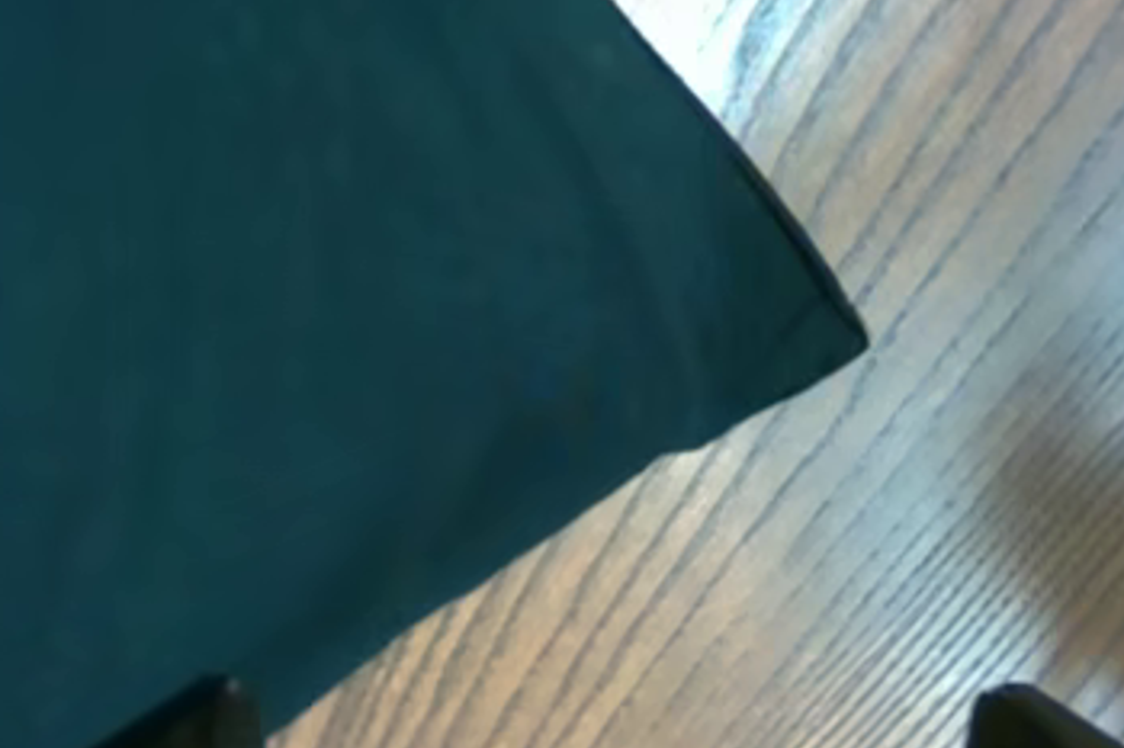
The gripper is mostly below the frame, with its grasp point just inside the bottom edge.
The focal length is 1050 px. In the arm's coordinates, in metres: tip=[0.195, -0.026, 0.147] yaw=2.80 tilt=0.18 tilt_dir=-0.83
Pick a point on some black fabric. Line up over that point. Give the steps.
Black fabric: pixel (194, 248)
Going straight down, the gripper lands at: (725, 281)
Error right in the image ≈ -0.135 m
Error up in the image ≈ 0.001 m
Image right, in the arm's axes = (cos(yaw), sin(yaw)) = (cos(2.80), sin(2.80)) = (-0.942, 0.335)
Image up, in the arm's axes = (-sin(yaw), cos(yaw)) = (-0.335, -0.942)
Move = error right * image right + error up * image up = -0.135 * (-0.942, 0.335) + 0.001 * (-0.335, -0.942) = (0.127, -0.046) m
New position = tip + move = (0.195, -0.026) + (0.127, -0.046) = (0.322, -0.072) m
Distance to move = sqrt(0.127^2 + (-0.046)^2) = 0.135 m
Already lined up (within 0.02 m)? 0.135 >= 0.02, so no
